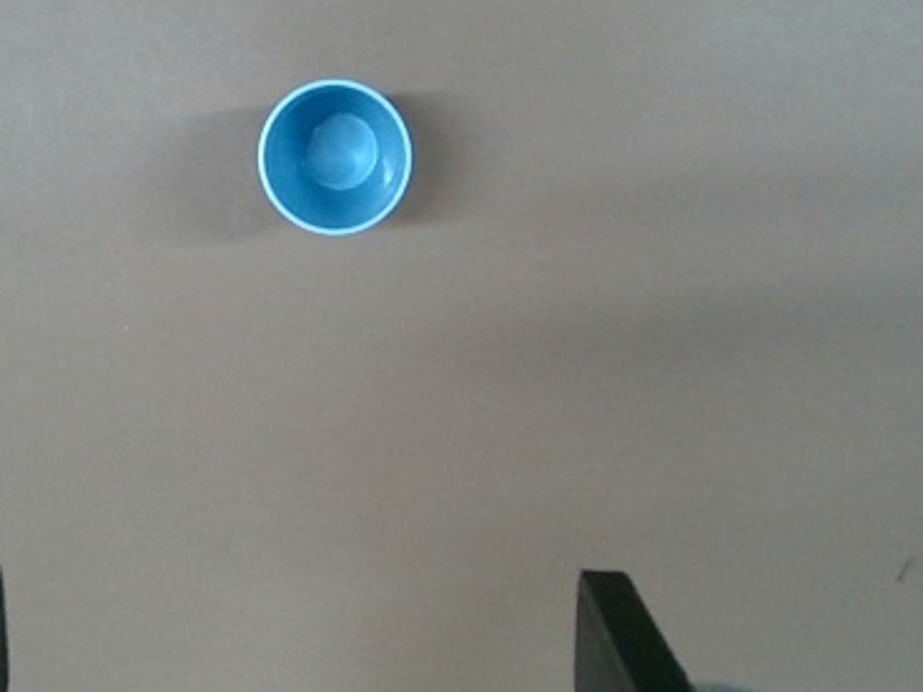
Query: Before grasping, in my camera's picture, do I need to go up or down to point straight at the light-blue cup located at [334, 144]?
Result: Up.
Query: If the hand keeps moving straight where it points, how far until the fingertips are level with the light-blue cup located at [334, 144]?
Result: 43.3 cm.
